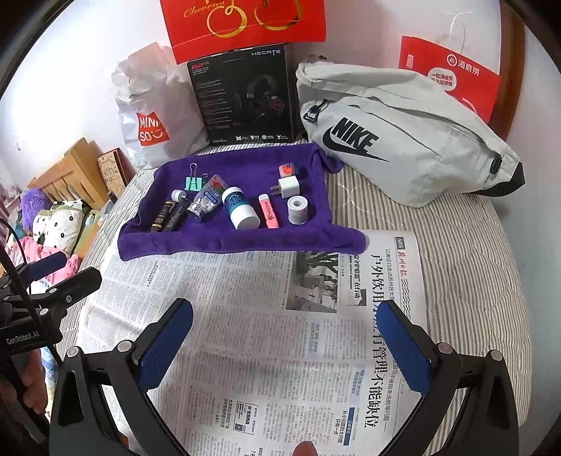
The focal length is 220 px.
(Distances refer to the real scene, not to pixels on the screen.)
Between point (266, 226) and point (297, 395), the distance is 22.8 cm.
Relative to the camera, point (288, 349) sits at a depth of 21.3 cm.
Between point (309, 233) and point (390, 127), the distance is 20.3 cm.
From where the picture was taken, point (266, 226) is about 31.5 cm away.
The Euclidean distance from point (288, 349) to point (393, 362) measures 11.8 cm.
